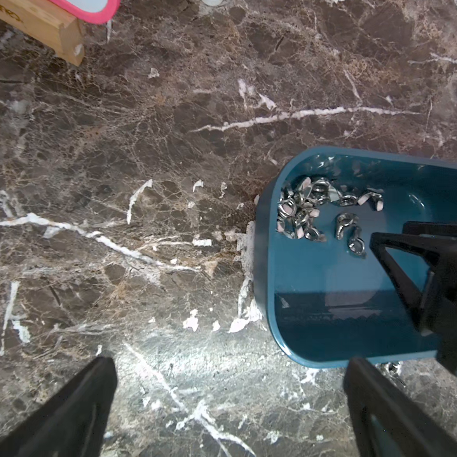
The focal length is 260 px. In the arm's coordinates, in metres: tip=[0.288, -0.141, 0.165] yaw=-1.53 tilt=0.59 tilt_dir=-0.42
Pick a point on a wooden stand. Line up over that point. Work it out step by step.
Wooden stand: at (24, 9)
Going straight down, the gripper lands at: (182, 290)
Gap right in the image ≈ -0.103 m
Gap up in the image ≈ 0.177 m
Image right, in the arm's axes = (cos(yaw), sin(yaw)) = (cos(-1.53), sin(-1.53)) = (0.041, -0.999)
Image up, in the arm's axes = (-sin(yaw), cos(yaw)) = (0.999, 0.041)
Move = gap right × image right + gap up × image up = -0.103 × (0.041, -0.999) + 0.177 × (0.999, 0.041) = (0.173, 0.110) m
New position = tip + move = (0.288, -0.141) + (0.173, 0.110) = (0.461, -0.031) m
Length of the move = √(0.173² + 0.110²) = 0.205 m
Lined up to begin with (within 0.02 m)? 0.205 ≥ 0.02, so no
